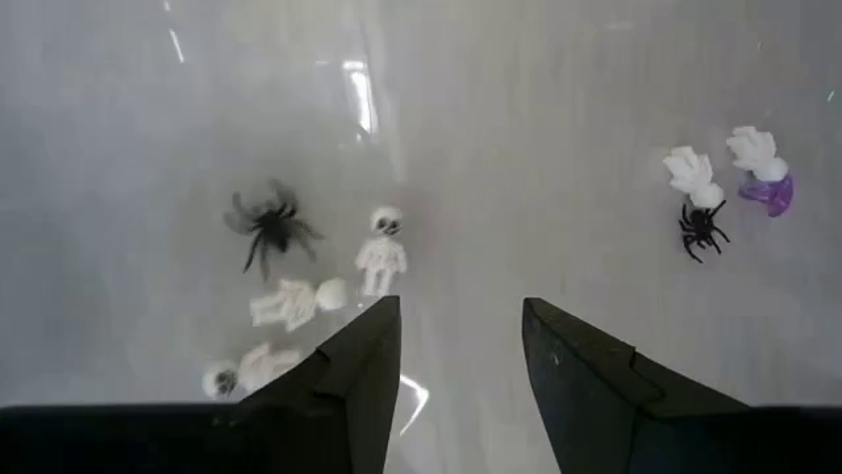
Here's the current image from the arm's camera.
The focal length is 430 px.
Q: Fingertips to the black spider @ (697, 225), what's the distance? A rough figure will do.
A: 169 millimetres
